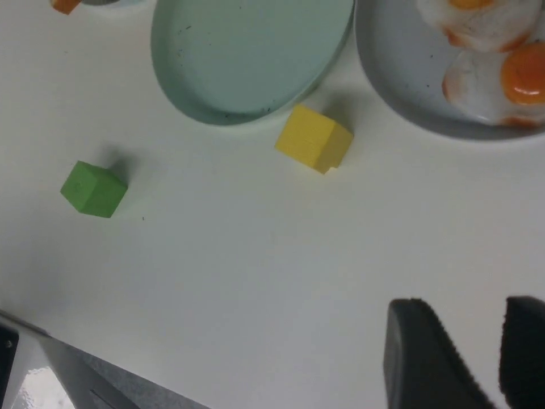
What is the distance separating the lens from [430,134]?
342 mm

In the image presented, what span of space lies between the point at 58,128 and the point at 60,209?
0.085m

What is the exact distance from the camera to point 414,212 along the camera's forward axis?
1.114ft

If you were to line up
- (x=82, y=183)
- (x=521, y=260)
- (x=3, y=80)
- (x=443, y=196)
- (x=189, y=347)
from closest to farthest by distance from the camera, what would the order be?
(x=521, y=260)
(x=443, y=196)
(x=189, y=347)
(x=82, y=183)
(x=3, y=80)

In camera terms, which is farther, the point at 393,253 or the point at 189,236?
the point at 189,236

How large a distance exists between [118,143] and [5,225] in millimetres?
172

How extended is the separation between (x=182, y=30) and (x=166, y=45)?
1.9cm

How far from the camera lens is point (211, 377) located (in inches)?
15.53

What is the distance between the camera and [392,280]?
1.114ft

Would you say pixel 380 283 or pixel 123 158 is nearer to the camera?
pixel 380 283

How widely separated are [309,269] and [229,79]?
17.1 cm

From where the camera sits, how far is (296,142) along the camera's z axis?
0.347m

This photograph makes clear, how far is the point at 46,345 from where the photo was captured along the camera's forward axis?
48.3 cm

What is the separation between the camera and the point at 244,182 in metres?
0.405

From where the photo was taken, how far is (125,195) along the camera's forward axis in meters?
0.464

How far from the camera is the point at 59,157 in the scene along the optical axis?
1.685ft

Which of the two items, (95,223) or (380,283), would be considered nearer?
(380,283)

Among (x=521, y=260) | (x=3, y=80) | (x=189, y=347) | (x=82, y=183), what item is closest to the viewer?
(x=521, y=260)

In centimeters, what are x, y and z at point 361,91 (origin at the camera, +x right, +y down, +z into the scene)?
(6.3, -8.0, 36.9)

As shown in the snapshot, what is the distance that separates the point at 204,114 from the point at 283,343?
0.628 feet

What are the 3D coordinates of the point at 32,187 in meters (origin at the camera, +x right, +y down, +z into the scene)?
(-0.248, -0.017, 0.528)

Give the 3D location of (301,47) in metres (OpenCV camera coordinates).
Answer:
(0.022, -0.119, 0.395)

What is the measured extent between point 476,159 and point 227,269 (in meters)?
0.195
